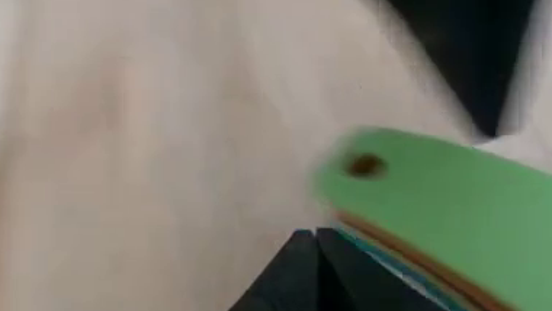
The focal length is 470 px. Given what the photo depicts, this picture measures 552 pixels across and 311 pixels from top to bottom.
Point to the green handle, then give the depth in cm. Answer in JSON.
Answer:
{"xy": [496, 230], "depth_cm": 9.9}

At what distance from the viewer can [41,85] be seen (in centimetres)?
22.1

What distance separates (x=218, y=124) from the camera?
20.6cm

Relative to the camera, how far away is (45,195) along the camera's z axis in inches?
7.20

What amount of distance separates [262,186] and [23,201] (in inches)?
3.67

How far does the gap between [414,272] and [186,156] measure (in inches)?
4.65

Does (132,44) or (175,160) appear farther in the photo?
(132,44)

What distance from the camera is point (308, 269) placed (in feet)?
0.272

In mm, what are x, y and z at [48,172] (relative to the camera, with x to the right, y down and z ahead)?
(-93, 7, 190)

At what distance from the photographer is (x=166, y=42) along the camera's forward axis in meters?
0.239

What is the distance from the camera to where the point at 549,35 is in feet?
0.793

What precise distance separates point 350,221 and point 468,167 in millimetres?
30

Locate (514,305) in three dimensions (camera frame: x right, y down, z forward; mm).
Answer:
(44, 28, 88)

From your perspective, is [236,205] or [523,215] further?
[236,205]

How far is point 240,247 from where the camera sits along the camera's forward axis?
169mm

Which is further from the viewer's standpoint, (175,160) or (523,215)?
(175,160)

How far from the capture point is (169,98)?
0.215 meters

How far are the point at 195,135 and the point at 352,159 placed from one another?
3.89 inches
